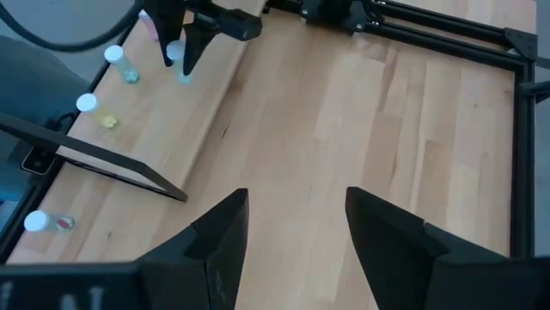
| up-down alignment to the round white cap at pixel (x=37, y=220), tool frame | down by 15.2 centimetres |
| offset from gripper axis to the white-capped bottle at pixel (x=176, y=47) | left by 13.5 centimetres / up by 5.8 centimetres |
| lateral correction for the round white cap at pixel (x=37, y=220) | left by 32.1 centimetres |
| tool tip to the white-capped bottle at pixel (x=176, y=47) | 31.5 centimetres |
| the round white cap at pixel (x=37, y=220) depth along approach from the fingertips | 21.1 centimetres |
